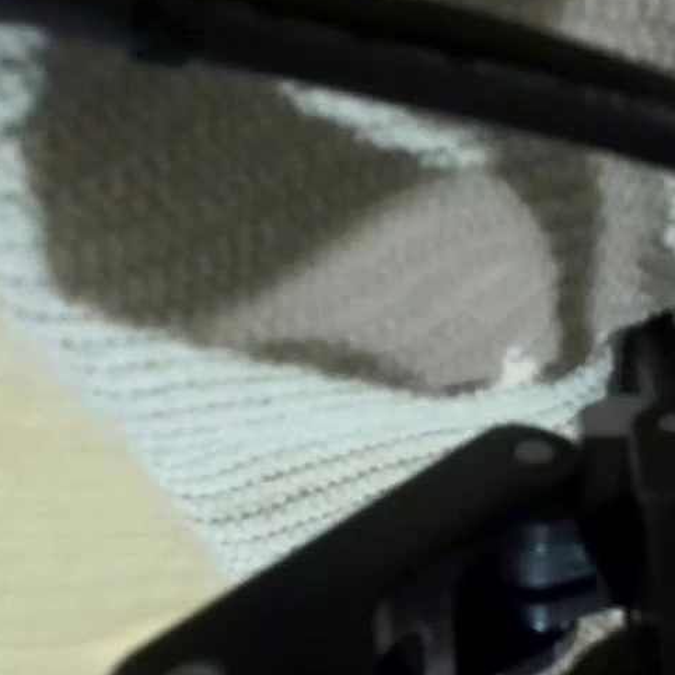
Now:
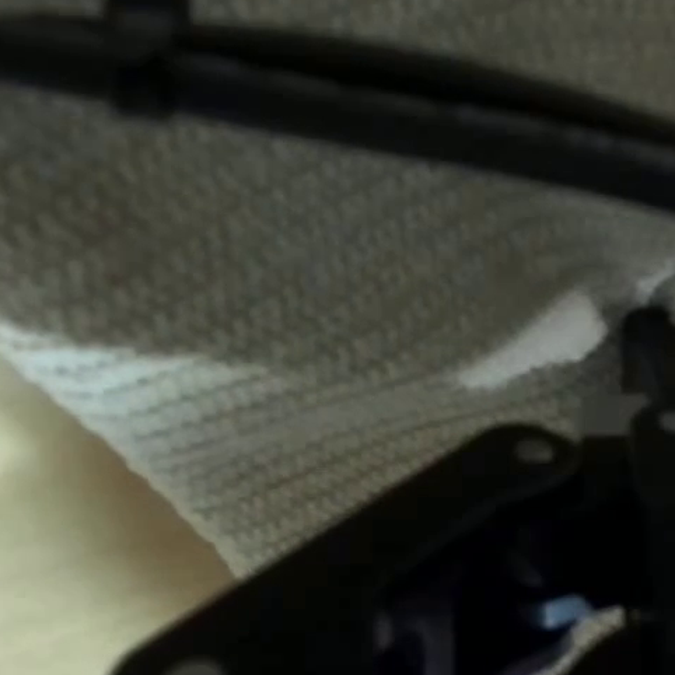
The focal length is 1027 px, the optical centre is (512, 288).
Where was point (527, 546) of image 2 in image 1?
on the gripper
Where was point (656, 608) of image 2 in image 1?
on the gripper
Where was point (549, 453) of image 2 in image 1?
on the gripper
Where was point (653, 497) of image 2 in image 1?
on the gripper
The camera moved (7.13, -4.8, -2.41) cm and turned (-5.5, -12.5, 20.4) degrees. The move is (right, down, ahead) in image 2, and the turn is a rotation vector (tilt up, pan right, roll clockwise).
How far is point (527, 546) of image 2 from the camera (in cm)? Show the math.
Match in image 1: it moves with the camera, so can't triangulate
Depth: about 11.9 cm
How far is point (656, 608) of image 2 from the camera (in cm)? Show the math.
Match in image 1: it moves with the camera, so can't triangulate
Depth: about 8.8 cm
